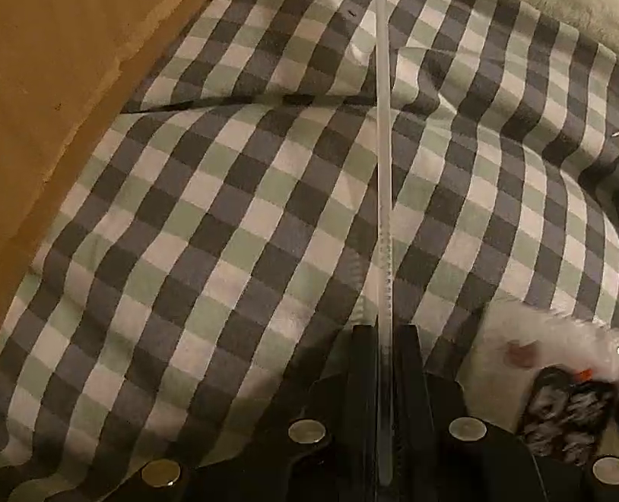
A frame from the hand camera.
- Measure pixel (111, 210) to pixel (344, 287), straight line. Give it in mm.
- 65 millimeters.
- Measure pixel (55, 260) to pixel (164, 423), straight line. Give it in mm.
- 51 millimeters.
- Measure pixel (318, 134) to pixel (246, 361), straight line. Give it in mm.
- 67 millimeters.
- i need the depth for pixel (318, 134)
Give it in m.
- 0.133 meters.
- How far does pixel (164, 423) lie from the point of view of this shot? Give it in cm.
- 10.9 centimeters.
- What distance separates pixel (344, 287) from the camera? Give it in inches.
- 4.7 inches.
